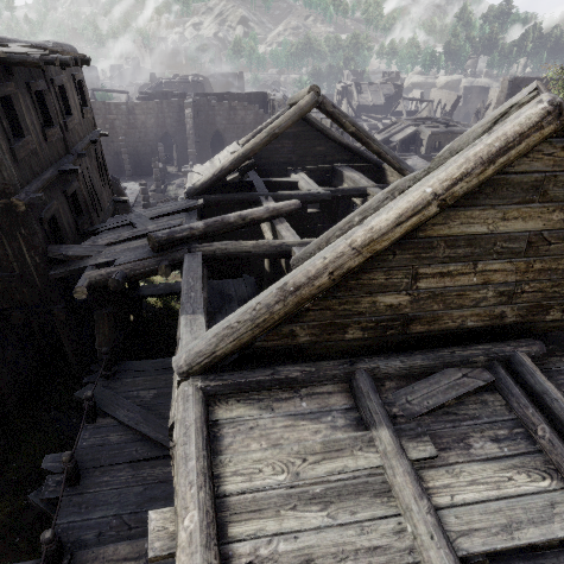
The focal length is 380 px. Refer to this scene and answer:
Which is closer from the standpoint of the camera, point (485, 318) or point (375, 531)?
point (375, 531)

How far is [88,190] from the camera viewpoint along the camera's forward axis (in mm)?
13386

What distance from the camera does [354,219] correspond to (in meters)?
6.50

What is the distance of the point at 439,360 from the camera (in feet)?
17.0

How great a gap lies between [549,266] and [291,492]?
4.38 meters

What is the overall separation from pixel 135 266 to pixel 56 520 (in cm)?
505

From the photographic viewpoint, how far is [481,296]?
5237 millimetres

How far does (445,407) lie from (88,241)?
9495mm

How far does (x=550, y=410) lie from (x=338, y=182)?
13598 millimetres

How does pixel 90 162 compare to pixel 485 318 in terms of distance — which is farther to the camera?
pixel 90 162

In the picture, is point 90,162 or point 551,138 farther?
point 90,162

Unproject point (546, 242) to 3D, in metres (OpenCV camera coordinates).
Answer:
(3.33, -0.47, 5.02)

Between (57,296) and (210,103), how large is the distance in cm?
3491

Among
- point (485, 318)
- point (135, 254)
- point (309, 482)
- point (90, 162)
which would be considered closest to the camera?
point (309, 482)

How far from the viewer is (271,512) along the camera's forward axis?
12.0ft

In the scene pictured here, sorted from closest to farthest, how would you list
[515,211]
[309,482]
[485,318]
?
[309,482] → [515,211] → [485,318]

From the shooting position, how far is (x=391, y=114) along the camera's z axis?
69.7m

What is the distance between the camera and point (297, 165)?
17862 mm

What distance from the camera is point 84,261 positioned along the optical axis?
907 cm

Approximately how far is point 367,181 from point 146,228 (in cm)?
892

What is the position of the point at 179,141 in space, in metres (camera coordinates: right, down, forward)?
(-10.73, -14.46, 40.27)

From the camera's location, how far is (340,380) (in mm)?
4966

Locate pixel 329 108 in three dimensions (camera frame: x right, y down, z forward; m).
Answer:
(1.47, -5.46, 12.61)
